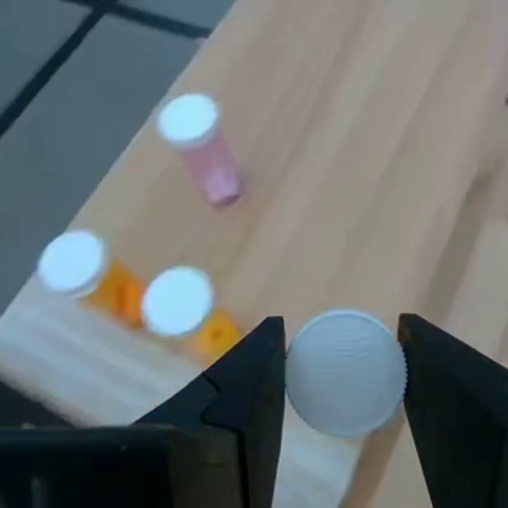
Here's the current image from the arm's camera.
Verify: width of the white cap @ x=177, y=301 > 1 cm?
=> Yes
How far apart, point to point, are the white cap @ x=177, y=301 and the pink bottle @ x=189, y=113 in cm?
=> Measured point to point, the white cap @ x=177, y=301 and the pink bottle @ x=189, y=113 are 8.9 cm apart.
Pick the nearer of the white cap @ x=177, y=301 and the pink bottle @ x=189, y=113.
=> Comparing the white cap @ x=177, y=301 and the pink bottle @ x=189, y=113, the smaller distance from the camera belongs to the white cap.
